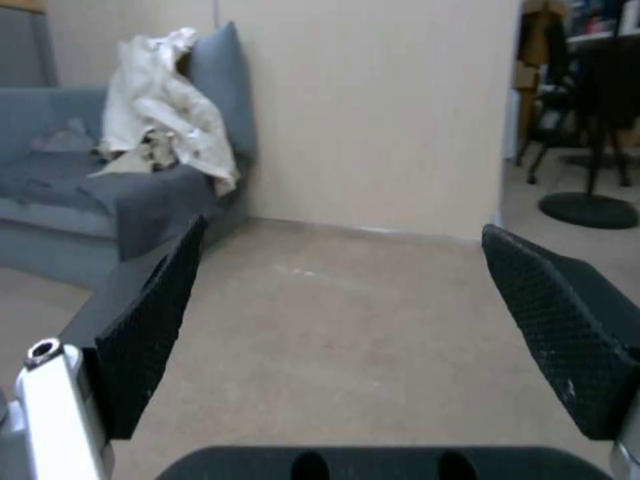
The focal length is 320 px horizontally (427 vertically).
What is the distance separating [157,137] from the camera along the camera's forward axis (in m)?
1.302

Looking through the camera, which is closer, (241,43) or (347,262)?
(347,262)

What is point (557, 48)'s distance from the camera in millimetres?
1753

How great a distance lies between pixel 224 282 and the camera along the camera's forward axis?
1.149m

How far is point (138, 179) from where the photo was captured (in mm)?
1115

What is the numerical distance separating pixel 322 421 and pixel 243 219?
1124mm

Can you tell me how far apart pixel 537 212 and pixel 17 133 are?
2673 millimetres

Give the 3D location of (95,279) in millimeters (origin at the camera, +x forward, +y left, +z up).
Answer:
(1122, 787, -103)

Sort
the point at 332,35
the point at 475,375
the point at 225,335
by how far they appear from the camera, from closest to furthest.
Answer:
the point at 475,375, the point at 225,335, the point at 332,35

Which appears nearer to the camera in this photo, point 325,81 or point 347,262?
point 347,262

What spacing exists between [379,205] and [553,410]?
904mm

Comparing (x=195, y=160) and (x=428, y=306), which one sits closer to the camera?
(x=428, y=306)

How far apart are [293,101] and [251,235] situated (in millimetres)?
499

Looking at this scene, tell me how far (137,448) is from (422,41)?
1.307m

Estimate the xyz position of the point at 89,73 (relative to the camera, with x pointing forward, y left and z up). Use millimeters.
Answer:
(1833, 1322, 718)

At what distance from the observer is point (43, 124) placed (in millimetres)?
1746

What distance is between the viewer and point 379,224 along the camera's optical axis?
4.832 feet

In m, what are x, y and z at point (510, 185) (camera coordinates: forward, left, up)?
(2.036, -1.199, 0.263)

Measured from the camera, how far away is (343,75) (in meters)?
1.368

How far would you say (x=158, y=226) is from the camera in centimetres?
111.9

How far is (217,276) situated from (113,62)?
4.135ft

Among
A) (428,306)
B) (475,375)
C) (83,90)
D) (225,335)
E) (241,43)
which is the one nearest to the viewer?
(475,375)

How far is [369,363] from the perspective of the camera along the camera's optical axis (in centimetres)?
79.5
